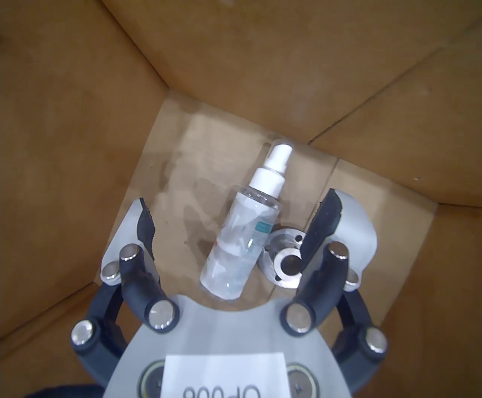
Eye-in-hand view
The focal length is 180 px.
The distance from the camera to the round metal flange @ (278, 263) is 15.5 centimeters.
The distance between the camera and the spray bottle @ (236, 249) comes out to 13.9 centimeters.
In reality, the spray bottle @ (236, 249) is 3.6 centimeters wide.
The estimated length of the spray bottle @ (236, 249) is 13.6 centimeters.
